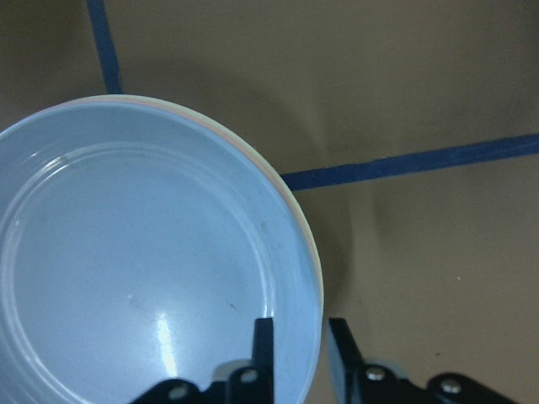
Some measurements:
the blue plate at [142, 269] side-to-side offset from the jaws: left 3.2 in
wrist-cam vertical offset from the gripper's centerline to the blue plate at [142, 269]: up 0.7 in
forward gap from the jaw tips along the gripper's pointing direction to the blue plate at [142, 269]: 2.2 in
